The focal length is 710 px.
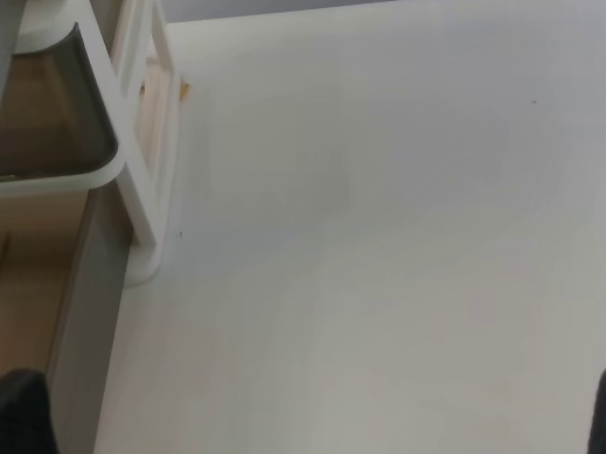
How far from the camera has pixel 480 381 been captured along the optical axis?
393mm

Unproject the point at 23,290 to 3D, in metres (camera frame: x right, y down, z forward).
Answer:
(-0.173, 0.039, 0.445)

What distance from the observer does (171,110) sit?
0.521 metres

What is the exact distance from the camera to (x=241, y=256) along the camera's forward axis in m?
0.455

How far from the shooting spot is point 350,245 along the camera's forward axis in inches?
17.95

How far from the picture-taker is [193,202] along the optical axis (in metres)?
0.485

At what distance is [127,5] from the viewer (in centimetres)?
44.3

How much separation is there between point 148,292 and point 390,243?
0.155 m

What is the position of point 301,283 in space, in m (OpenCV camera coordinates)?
(-0.001, 0.035, 0.440)

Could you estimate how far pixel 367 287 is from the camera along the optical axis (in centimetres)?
43.5

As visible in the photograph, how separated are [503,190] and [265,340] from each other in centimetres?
19.1

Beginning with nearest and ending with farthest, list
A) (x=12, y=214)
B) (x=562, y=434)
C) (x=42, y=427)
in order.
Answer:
(x=42, y=427)
(x=562, y=434)
(x=12, y=214)

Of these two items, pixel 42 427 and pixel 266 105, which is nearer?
pixel 42 427

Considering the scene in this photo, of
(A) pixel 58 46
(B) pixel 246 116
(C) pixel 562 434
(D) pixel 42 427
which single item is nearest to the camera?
(D) pixel 42 427

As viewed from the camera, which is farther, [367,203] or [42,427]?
[367,203]

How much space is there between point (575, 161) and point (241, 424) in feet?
0.941

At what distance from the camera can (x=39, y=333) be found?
42.6 centimetres

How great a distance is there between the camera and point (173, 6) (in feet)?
2.297

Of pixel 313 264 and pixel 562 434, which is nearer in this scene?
pixel 562 434

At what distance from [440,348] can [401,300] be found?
3.8cm

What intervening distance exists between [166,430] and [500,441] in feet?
0.572

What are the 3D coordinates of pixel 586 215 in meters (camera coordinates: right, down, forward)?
(0.182, -0.008, 0.462)
